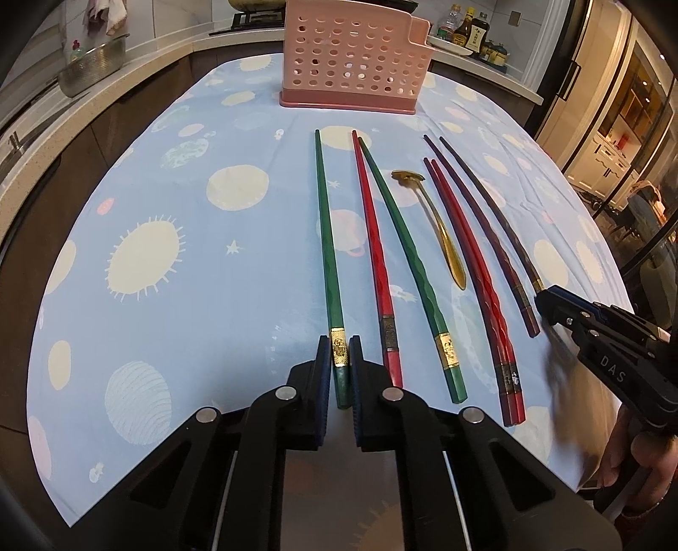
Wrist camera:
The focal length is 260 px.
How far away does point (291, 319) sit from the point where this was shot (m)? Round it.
0.13 meters
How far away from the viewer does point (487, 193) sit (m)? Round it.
0.22 meters
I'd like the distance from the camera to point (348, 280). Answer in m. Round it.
0.15 meters
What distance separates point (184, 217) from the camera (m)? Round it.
0.16 meters
